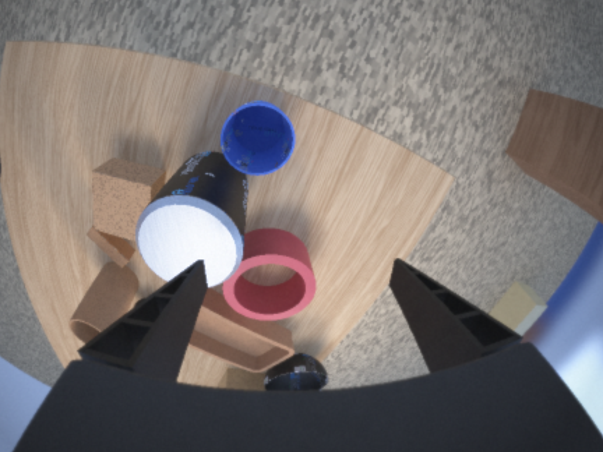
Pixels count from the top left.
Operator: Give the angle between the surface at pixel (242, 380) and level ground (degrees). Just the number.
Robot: 90
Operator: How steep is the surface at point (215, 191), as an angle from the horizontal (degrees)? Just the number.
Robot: 90
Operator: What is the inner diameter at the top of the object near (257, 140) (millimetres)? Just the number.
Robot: 49
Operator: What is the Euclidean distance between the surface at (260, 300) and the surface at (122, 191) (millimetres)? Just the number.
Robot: 195
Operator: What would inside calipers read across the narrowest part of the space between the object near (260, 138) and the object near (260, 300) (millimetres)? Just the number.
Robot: 83
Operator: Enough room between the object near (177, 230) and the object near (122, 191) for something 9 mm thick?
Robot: Yes
